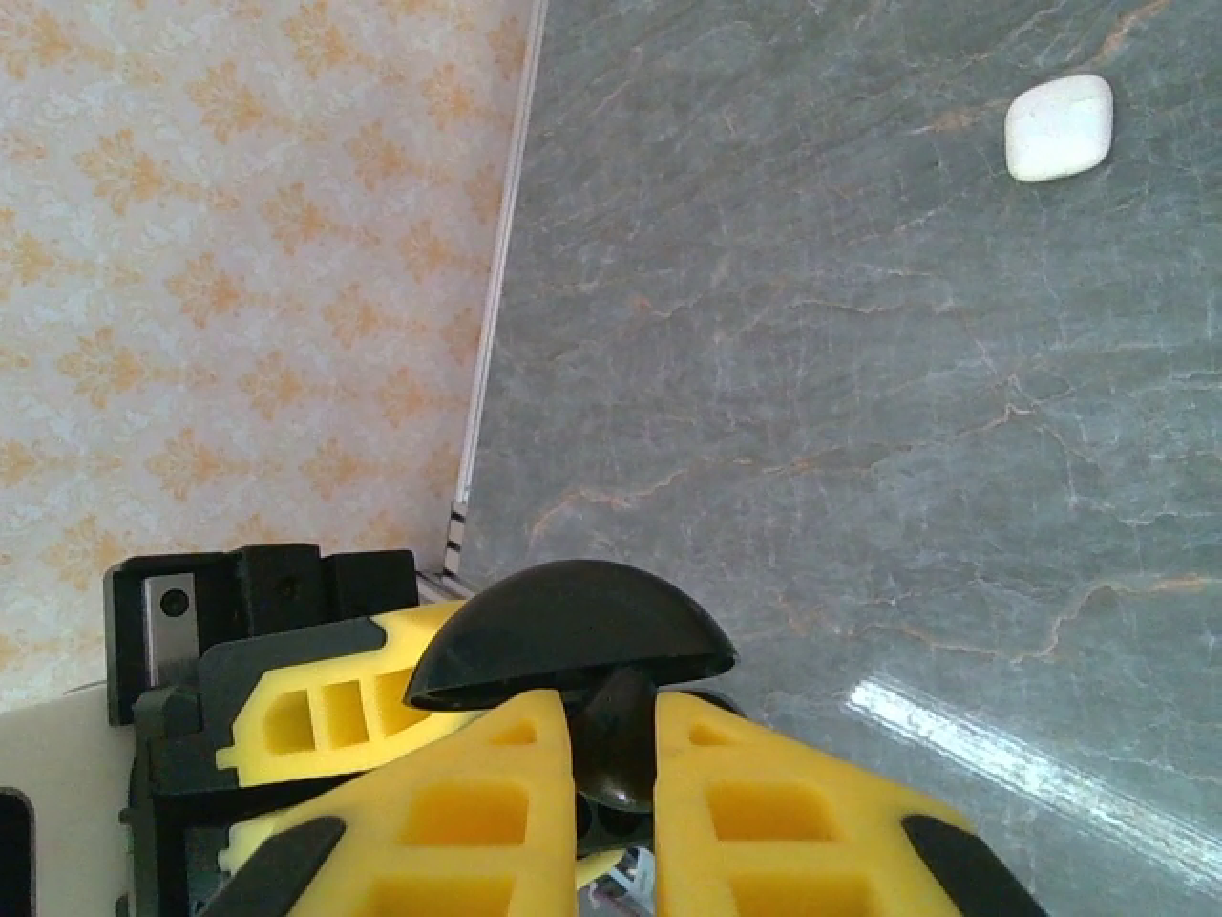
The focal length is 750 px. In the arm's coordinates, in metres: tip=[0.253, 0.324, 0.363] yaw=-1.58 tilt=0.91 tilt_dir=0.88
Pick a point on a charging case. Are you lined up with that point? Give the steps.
Charging case: at (1060, 128)
Spot straight below the gripper: (621, 733)
Offset right in the image ≈ -0.024 m (as if seen from straight overhead; perspective puts the point's pixel right of the landing spot)
Offset up in the image ≈ 0.207 m
Image right, in the arm's axes = (cos(yaw), sin(yaw)) = (cos(-1.58), sin(-1.58)) = (-0.009, -1.000)
Image up, in the arm's axes = (-sin(yaw), cos(yaw)) = (1.000, -0.009)
Move = offset right × image right + offset up × image up = -0.024 × (-0.009, -1.000) + 0.207 × (1.000, -0.009) = (0.207, 0.022) m
Goal = tip + move = (0.253, 0.324) + (0.207, 0.022) = (0.460, 0.346) m
Length of the move = √(0.207² + 0.022²) = 0.208 m
Lined up (within 0.02 m)? 0.208 ≥ 0.02, so no
